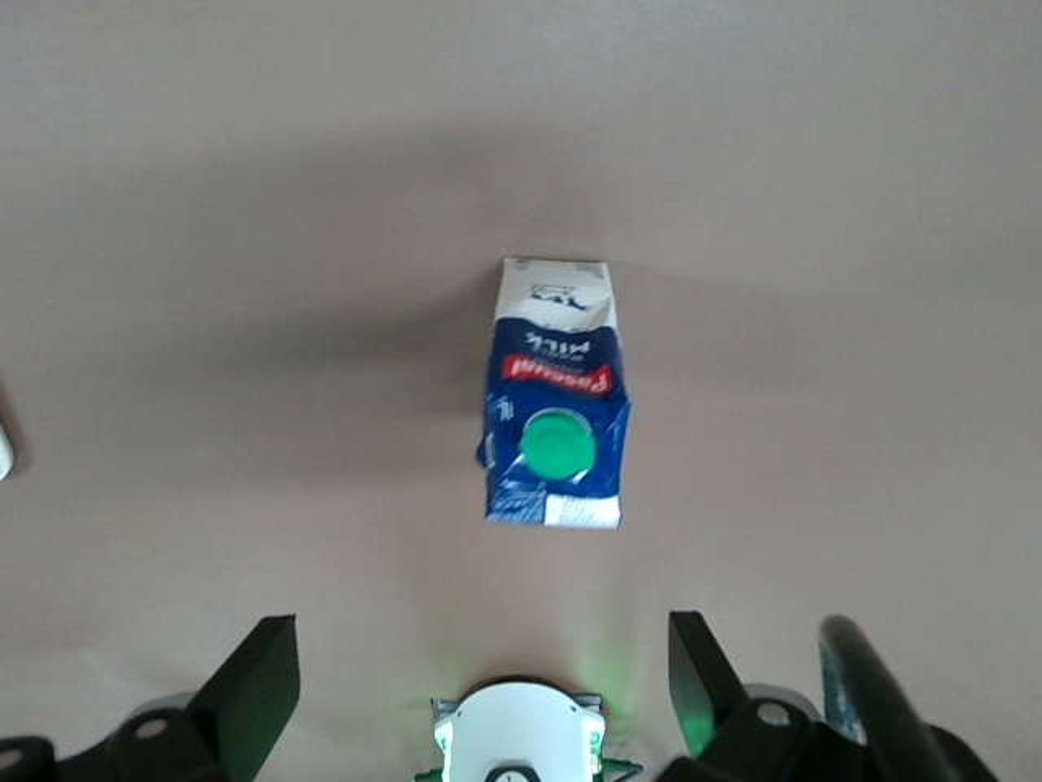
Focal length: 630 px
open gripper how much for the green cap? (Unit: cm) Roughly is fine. 4 centimeters wide.
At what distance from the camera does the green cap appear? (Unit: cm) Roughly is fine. I'd say 30 centimeters.
